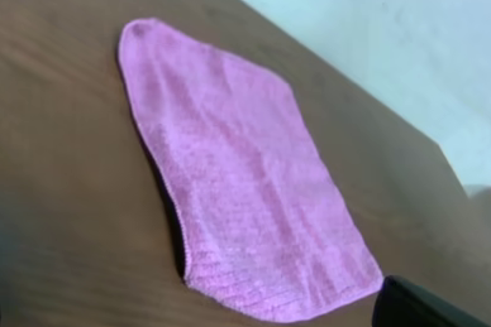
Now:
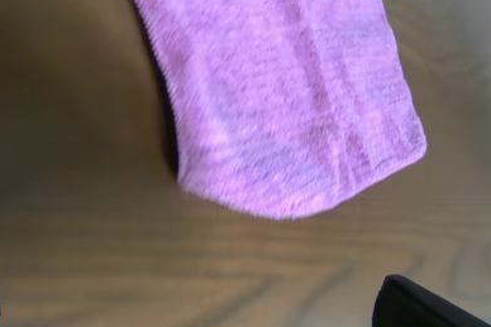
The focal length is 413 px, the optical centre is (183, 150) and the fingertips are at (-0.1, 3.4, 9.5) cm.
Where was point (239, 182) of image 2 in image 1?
[230, 280]
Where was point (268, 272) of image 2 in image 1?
out of view
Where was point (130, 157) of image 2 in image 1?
[151, 257]
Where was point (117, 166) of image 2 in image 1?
[141, 262]
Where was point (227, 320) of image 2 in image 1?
out of view
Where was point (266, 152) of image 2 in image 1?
[248, 265]
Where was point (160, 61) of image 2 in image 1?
[170, 193]
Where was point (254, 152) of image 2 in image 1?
[239, 263]
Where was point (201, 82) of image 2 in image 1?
[198, 211]
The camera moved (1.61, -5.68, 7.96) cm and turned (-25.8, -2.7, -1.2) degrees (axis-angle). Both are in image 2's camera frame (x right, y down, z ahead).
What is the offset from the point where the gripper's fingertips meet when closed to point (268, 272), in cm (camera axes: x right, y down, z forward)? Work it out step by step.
In image 1: out of view, so can't triangulate
Depth by eye: about 24.0 cm
Right of the camera = (x - centre x) * depth / focal length = (268 - 183) * 24.0 / 413 = 4.9 cm
Down from the camera = (y - centre y) * depth / focal length = (272 - 150) * 24.0 / 413 = 7.1 cm
From the fingertips = (right, down, depth) - fingertips = (4.9, 7.1, 24.0) - (-0.1, 3.4, 9.5) = (5.0, 3.7, 14.5) cm
Between the fingers? no
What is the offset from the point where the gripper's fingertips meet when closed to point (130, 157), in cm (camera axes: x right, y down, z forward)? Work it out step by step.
In image 1: (151, 257)
Lens distortion: small
With the camera's turn undone = (151, 257) rotated by (25.8, 2.7, 1.2) degrees = (171, 67)
Parallax in y = 67 - 157 = -90 px
Pixels from centre = 67 - 150 = -83 px
Depth = (focal length * move down - pixels from centre * move ahead) / parallax = (413 * (-5.68) - (-83) * 7.96) / (-90) = (-2345.84 - (-660.68)) / (-90) = -1685.16 / (-90) = 18.7 cm
Right of the camera = (x - centre x) * depth / focal length = (130 - 183) * 18.7 / 413 = -2.4 cm
Down from the camera = (y - centre y) * depth / focal length = (157 - 150) * 18.7 / 413 = 0.3 cm
From the fingertips = (right, down, depth) - fingertips = (-2.4, 0.3, 18.7) - (-0.1, 3.4, 9.5) = (-2.3, -3.1, 9.2) cm
Between the fingers? no
